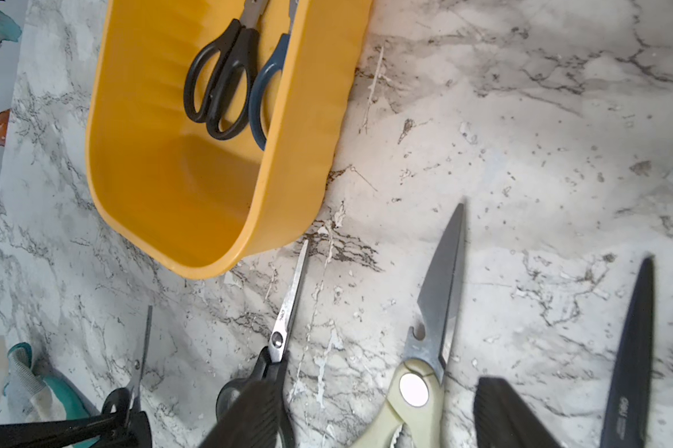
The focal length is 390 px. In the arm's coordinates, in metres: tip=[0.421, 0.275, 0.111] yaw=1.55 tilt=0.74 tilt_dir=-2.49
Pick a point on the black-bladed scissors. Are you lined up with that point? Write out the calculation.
Black-bladed scissors: pixel (237, 43)
Going straight down, the gripper lands at: (473, 317)
Error right in the image ~ -0.139 m
Error up in the image ~ 0.148 m
Image right, in the arm's axes = (cos(yaw), sin(yaw)) = (cos(1.55), sin(1.55)) = (0.021, 1.000)
Image up, in the arm's axes = (-sin(yaw), cos(yaw)) = (-1.000, 0.021)
Move = error right * image right + error up * image up = -0.139 * (0.021, 1.000) + 0.148 * (-1.000, 0.021) = (-0.151, -0.136) m
Goal = tip + move = (0.421, 0.275) + (-0.151, -0.136) = (0.270, 0.139) m
Length of the move = sqrt((-0.151)**2 + (-0.136)**2) = 0.203 m
Lined up (within 0.02 m)? 0.203 >= 0.02, so no
